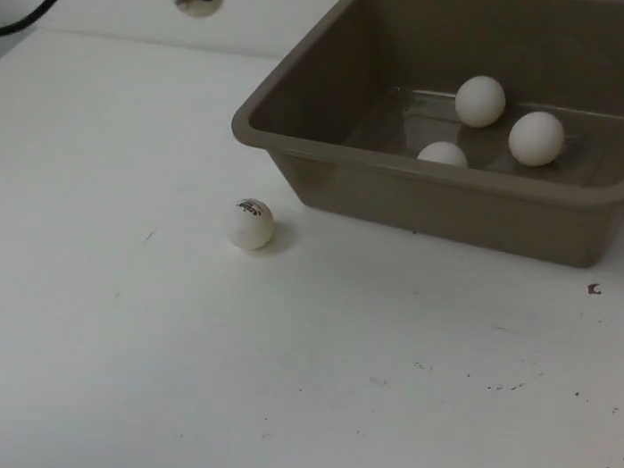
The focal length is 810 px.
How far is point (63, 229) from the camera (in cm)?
73.6
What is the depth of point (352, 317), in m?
0.579
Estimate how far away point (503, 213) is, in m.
0.534
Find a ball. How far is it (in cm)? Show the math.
Location: (479, 102)
Edge pixels: (456, 111), (504, 92)
Apparent size = √((504 − 456)² + (111 − 92)²) = 52 px
Physical size ≈ 4.0 cm
Distance from the camera = focal length × physical size / apparent size = 810 × 4.0 / 52 = 62.3 cm
